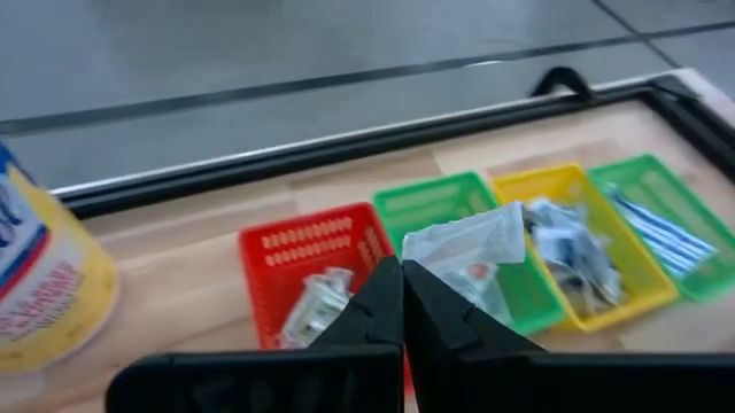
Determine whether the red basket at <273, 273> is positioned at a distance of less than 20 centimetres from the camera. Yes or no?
no

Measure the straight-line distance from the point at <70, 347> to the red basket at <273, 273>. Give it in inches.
roughly 6.0 inches

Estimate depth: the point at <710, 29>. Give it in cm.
roughly 282.9 centimetres

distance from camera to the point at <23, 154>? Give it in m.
roughly 1.388 metres

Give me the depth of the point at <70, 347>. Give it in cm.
roughly 26.6 centimetres

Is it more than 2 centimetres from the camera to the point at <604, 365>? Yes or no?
yes

